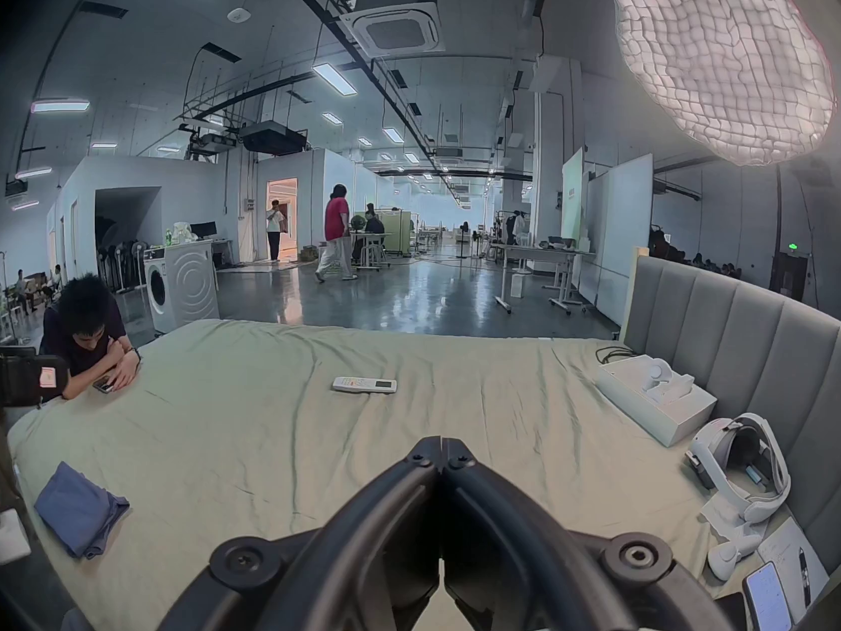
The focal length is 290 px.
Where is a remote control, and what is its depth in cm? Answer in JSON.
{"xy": [343, 383], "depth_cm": 67.1}
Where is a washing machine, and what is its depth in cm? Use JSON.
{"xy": [189, 293], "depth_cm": 200.0}
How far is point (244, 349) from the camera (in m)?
0.83
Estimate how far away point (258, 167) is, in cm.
606.2
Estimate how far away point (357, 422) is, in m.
0.55
